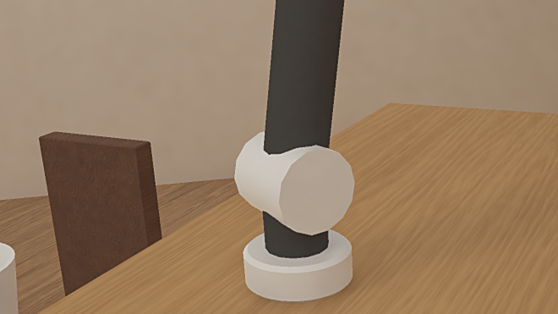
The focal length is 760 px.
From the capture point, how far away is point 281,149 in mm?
645

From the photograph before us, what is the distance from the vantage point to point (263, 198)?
653mm

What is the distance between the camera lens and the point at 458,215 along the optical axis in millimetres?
831

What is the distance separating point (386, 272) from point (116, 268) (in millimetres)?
267

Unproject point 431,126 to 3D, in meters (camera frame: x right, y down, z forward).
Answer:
(0.241, -0.048, 1.192)

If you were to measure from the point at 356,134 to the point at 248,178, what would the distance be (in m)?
0.53

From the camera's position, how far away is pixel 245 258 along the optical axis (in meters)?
0.68

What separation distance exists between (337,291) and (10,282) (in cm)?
28.0

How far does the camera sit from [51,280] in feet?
8.89

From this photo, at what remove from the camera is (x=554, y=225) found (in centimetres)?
78.7

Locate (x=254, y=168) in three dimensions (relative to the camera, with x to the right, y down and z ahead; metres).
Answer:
(-0.021, 0.010, 0.663)

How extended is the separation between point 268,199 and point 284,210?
0.02 m

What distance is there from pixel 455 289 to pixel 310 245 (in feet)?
0.44

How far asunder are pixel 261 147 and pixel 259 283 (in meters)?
0.12

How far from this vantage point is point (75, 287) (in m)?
2.42

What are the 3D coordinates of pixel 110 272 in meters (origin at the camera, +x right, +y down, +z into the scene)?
(-0.165, 0.113, 0.751)

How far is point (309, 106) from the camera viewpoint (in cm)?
63.6

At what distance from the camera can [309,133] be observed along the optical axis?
641 millimetres
